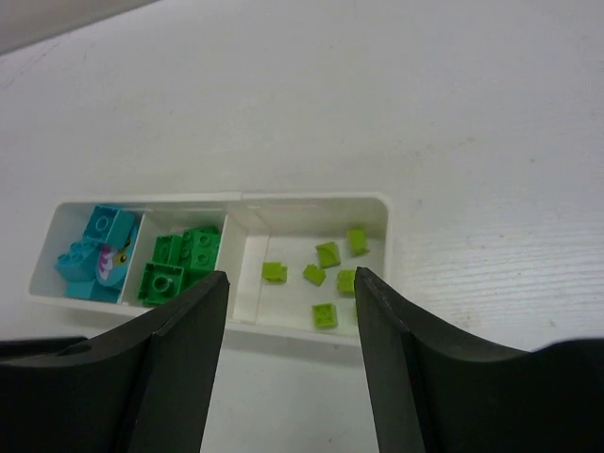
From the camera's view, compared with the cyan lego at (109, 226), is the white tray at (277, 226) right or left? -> Right.
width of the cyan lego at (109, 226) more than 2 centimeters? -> Yes.
